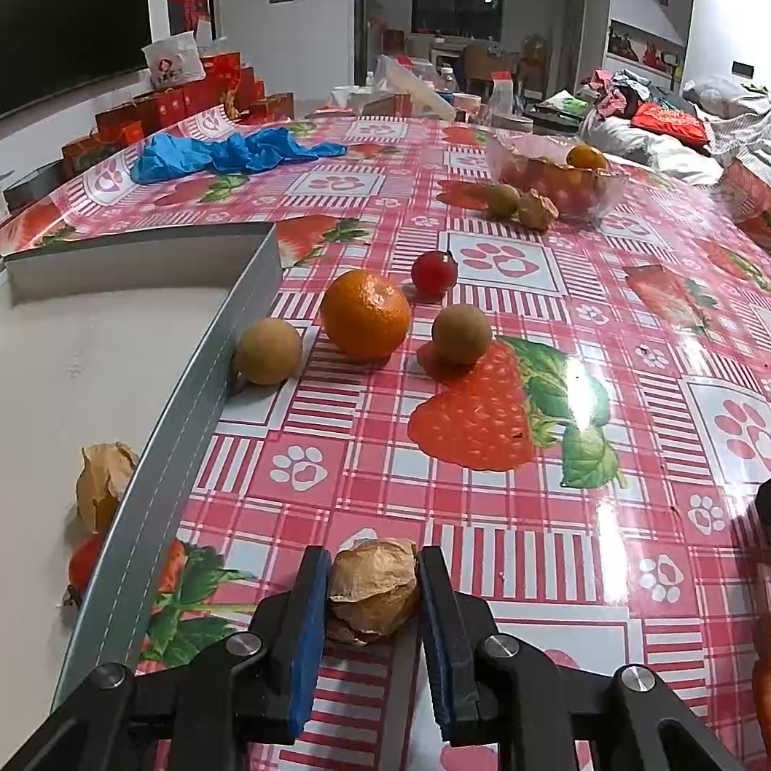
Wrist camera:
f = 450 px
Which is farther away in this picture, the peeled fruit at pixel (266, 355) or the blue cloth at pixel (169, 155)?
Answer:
the blue cloth
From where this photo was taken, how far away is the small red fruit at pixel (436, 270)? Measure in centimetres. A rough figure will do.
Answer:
21 cm
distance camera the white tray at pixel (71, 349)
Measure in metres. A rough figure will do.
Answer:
0.19 m
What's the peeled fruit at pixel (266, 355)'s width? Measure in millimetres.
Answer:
27 mm
